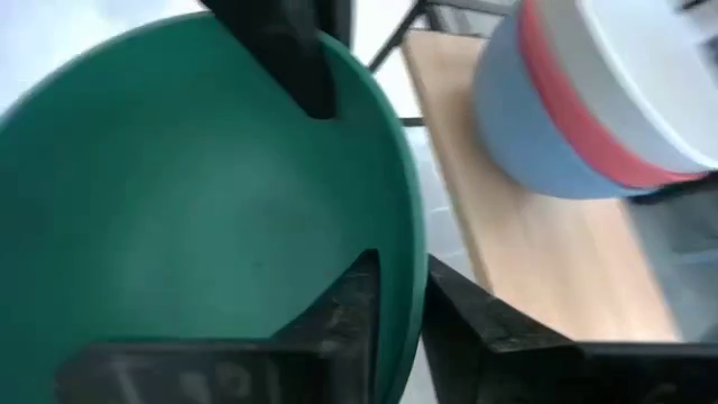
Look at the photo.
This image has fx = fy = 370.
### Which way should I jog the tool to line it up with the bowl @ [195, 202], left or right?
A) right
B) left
B)

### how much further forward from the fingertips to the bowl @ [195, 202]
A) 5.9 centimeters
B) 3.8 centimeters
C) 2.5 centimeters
A)

